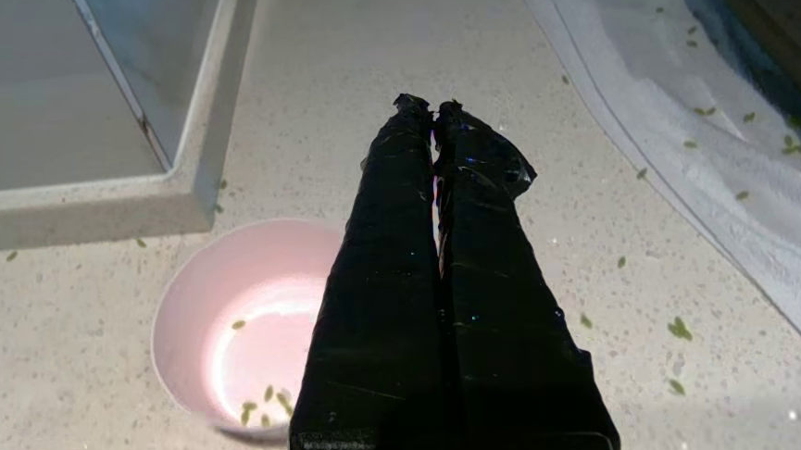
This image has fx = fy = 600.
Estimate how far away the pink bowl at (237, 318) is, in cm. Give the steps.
Real span ≈ 11.0 cm
Edges: (208, 422), (264, 222)
Apparent span = √((264 − 208)² + (422 − 222)²) = 208 px
Depth = focal length × real span ÷ apparent span = 600 × 11.0 ÷ 208 = 31.7 cm
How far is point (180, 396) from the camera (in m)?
0.30
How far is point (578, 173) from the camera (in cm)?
39.8
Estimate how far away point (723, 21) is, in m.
0.48
